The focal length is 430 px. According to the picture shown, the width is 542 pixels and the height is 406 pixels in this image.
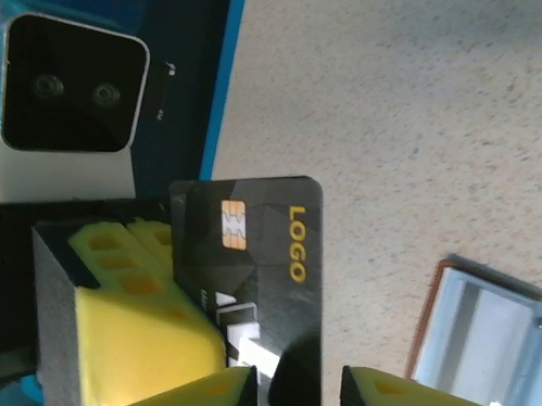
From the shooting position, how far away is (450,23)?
0.330m

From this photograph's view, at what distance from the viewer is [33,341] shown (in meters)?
0.147

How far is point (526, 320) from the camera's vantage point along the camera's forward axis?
0.251 meters

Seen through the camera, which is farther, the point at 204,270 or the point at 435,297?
the point at 435,297

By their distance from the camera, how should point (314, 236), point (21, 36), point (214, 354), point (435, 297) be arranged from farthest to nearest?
1. point (435, 297)
2. point (21, 36)
3. point (214, 354)
4. point (314, 236)

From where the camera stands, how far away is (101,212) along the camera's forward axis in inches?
6.18

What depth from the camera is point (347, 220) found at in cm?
41.4

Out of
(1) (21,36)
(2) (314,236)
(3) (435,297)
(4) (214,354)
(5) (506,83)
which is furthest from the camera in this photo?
(3) (435,297)

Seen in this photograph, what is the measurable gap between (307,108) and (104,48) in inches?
14.10

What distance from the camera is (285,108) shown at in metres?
0.526

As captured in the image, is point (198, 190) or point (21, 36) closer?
point (198, 190)

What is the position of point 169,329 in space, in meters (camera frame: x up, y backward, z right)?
(-0.031, -0.103, -0.025)

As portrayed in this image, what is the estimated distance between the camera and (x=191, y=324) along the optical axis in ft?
0.341

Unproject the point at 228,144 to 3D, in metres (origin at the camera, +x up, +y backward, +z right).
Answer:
(0.087, -0.655, -0.063)

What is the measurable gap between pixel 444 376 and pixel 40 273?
0.899 ft

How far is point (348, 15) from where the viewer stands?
0.437 meters

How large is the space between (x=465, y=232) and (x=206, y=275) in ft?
0.827

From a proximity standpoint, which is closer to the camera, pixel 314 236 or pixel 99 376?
pixel 314 236

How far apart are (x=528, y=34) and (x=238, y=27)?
1.571 ft

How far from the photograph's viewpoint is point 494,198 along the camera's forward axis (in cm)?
28.6

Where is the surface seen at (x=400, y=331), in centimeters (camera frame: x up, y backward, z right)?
(-10.8, -34.6, 10.9)

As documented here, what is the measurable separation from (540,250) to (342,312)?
19.8cm

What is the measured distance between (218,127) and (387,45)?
1.248ft
